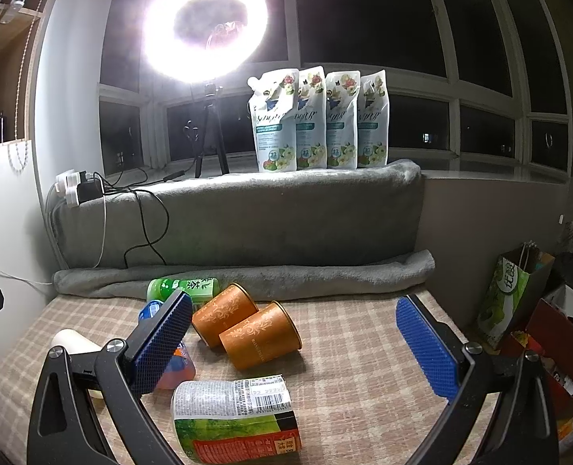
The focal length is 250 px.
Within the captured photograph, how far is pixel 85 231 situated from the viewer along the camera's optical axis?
0.416 m

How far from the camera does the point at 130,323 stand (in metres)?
0.353

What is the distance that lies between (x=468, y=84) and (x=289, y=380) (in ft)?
5.423

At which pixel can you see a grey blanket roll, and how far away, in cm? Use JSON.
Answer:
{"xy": [251, 280], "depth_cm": 40.8}

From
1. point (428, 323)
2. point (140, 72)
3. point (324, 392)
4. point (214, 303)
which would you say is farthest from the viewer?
point (140, 72)

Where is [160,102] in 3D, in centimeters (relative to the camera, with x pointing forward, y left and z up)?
(99.6, 64.4, 64.9)

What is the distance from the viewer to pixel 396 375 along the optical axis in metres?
0.240

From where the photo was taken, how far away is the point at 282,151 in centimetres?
48.5

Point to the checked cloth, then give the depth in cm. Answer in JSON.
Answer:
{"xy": [350, 355], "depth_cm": 28.4}

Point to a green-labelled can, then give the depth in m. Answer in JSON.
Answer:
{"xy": [235, 419], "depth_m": 0.142}

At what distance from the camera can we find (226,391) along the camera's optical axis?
6.55 inches

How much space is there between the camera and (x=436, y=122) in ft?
3.575

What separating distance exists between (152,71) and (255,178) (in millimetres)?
1062

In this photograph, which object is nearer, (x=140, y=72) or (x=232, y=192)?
(x=232, y=192)

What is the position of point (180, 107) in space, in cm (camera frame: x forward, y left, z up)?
(105.4, 54.6, 63.5)

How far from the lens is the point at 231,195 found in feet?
1.312

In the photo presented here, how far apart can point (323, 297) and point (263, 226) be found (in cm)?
15.9

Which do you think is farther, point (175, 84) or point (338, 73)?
point (175, 84)

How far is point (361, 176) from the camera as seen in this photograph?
396mm

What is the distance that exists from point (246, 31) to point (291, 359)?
0.605 metres
